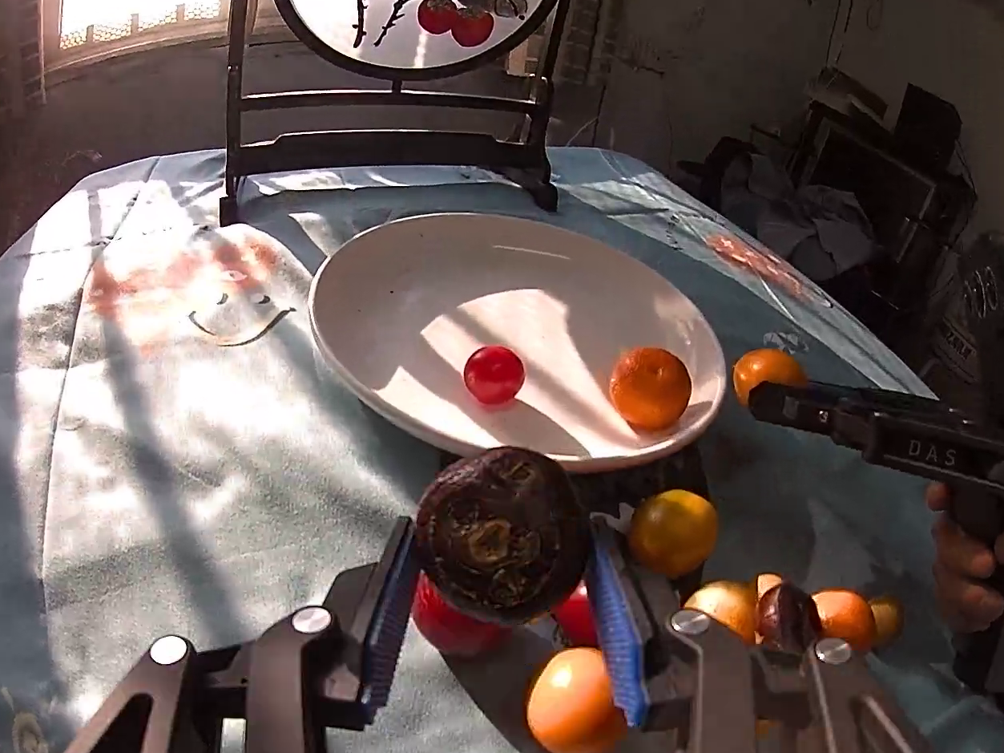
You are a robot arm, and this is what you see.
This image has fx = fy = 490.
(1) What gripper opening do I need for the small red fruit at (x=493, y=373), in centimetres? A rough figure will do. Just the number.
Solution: 3
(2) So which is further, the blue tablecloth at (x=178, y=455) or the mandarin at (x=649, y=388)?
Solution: mandarin
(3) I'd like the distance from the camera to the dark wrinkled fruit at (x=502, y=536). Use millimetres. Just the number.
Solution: 107
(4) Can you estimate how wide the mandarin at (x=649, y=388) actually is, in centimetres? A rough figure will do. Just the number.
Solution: 5
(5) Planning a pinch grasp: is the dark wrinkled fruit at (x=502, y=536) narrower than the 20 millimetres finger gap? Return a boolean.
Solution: false
